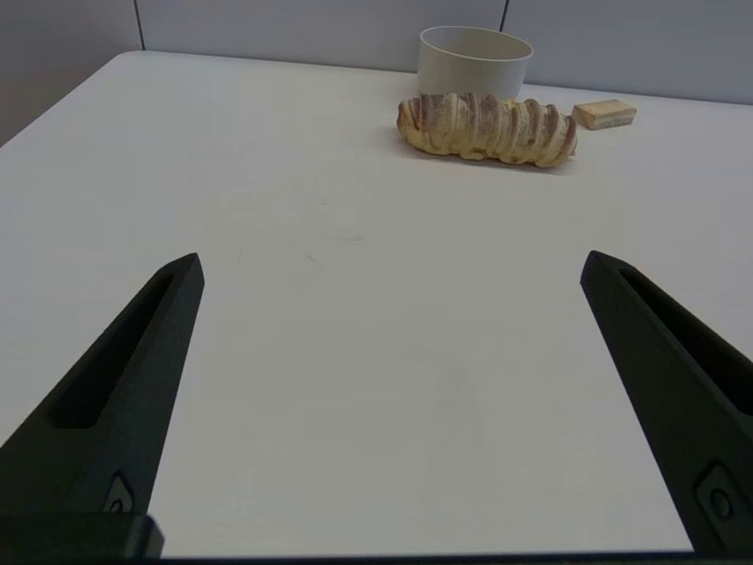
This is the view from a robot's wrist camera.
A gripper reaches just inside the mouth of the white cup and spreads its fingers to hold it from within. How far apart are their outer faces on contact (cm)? 10.2cm
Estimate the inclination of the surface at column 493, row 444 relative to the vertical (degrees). 90°
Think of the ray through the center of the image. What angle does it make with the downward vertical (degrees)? 50°
